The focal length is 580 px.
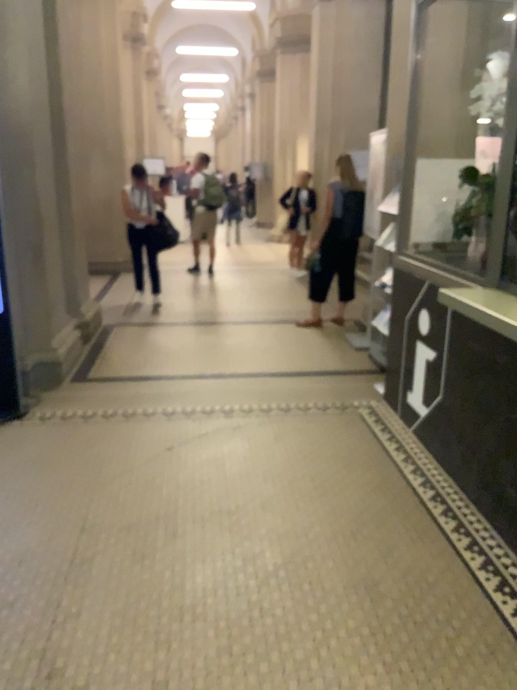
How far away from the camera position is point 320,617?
2.01 meters

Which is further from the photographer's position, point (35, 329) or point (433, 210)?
point (35, 329)

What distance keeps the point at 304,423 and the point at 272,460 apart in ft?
1.84

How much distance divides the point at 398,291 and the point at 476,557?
185cm

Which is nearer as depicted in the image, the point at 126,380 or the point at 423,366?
the point at 423,366

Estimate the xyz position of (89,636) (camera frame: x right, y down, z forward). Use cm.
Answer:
(-55, 98, 191)

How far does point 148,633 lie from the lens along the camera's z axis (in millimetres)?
1926

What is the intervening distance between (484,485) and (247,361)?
8.06 feet

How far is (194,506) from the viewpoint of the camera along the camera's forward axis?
2668 millimetres

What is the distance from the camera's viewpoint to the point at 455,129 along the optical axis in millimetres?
4344

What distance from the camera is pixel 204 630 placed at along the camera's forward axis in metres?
1.94

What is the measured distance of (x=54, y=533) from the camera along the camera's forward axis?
2.45m

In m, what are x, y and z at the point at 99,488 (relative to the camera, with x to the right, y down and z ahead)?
(-0.76, 0.73, 2.82)

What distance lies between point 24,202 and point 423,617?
11.2 feet

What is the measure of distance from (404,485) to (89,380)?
247 cm

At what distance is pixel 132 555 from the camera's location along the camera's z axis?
2.32 metres

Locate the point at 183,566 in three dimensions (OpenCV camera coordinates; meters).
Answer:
(-0.29, 0.88, 2.26)

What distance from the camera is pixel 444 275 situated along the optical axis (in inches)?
118

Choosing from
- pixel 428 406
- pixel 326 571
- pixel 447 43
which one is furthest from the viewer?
pixel 447 43

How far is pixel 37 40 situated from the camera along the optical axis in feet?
12.8

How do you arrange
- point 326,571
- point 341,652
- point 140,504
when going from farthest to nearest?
point 140,504
point 326,571
point 341,652

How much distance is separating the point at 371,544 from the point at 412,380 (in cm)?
134
